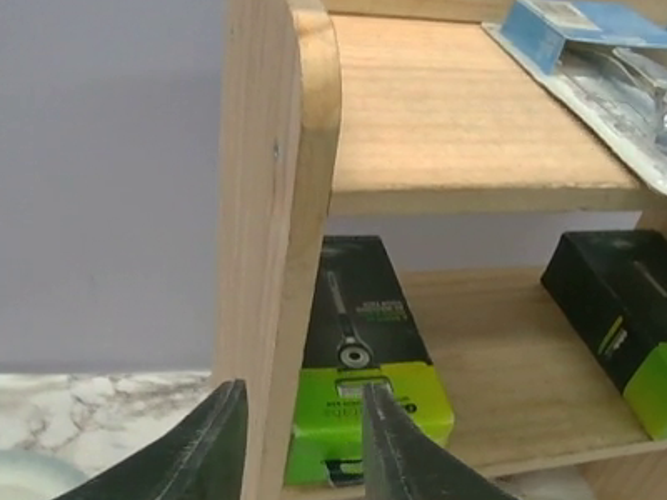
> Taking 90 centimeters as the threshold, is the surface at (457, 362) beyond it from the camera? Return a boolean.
false
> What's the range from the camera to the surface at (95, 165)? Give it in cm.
The surface at (95, 165) lies at roughly 57 centimeters from the camera.
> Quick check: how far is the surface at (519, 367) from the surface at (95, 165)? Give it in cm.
The Euclidean distance from the surface at (519, 367) to the surface at (95, 165) measures 39 centimeters.
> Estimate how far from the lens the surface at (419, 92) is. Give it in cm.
Seen from the camera, the surface at (419, 92) lies at a depth of 33 centimeters.
